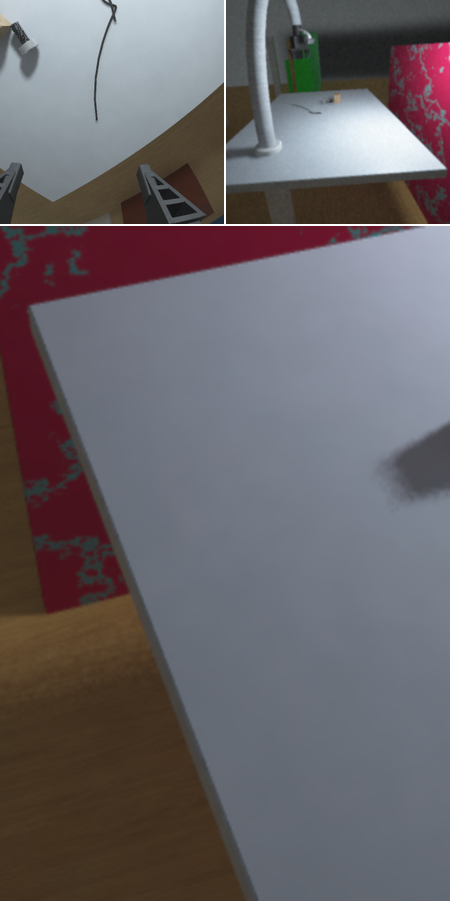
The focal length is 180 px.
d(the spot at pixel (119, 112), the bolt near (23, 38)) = 260 millimeters.
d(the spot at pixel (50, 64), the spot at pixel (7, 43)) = 106 millimeters.
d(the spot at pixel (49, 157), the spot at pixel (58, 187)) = 131 millimeters.
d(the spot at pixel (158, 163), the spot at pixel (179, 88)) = 1091 millimeters.
